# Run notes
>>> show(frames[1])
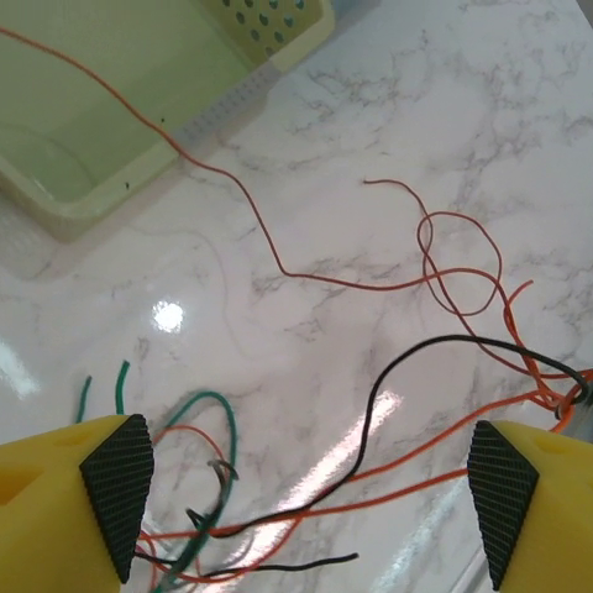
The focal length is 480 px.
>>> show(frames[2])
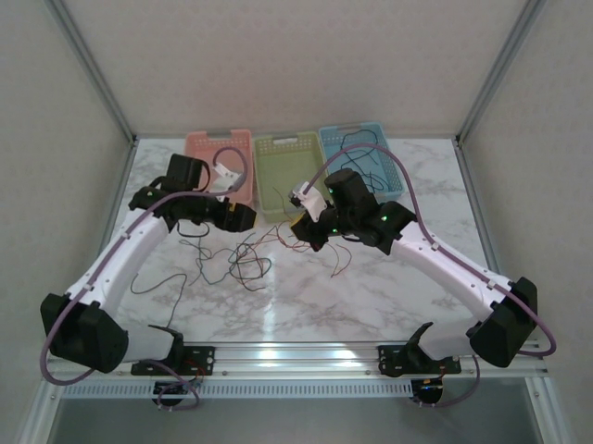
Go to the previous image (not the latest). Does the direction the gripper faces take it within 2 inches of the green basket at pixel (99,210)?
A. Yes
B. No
B
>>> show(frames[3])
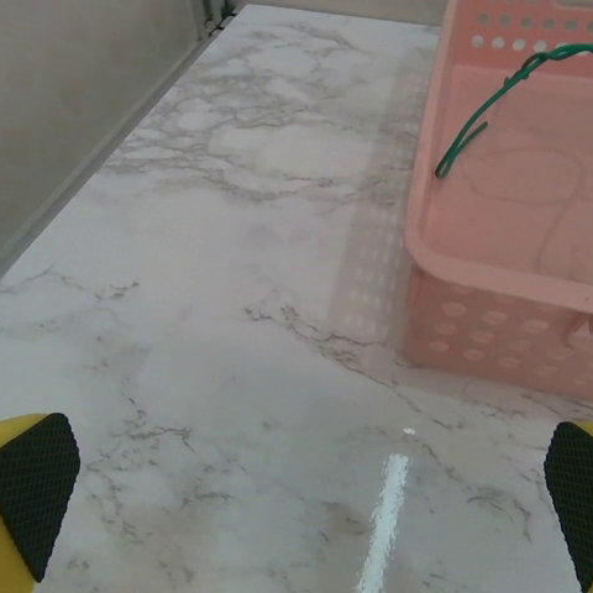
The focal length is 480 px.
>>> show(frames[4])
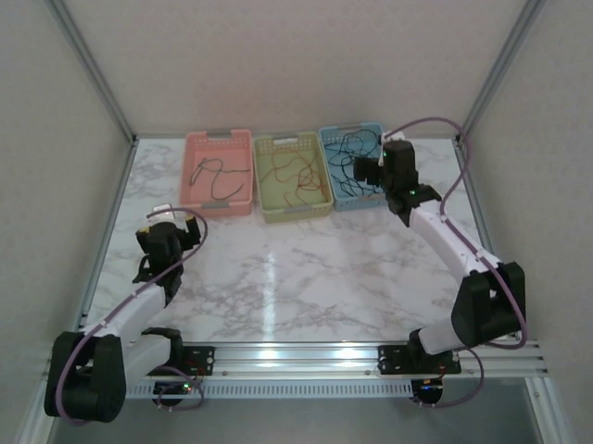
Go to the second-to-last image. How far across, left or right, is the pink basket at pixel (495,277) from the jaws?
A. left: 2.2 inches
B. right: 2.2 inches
B
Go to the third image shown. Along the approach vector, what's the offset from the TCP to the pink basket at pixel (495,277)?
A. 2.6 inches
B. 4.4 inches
A
